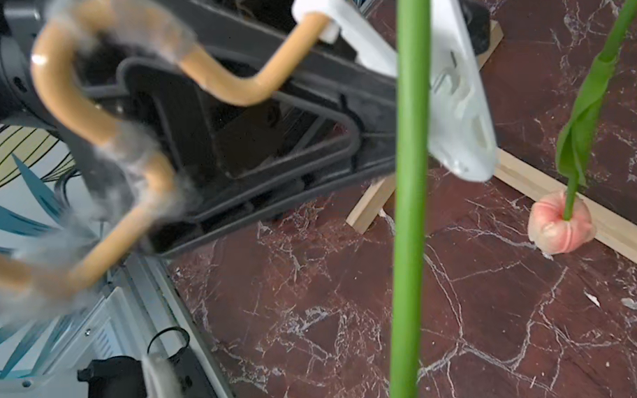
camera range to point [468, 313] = 418 mm.
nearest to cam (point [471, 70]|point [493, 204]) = Point [471, 70].
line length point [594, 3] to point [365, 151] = 490 mm.
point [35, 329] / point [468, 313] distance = 626 mm.
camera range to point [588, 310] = 357 mm.
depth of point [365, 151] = 112 mm.
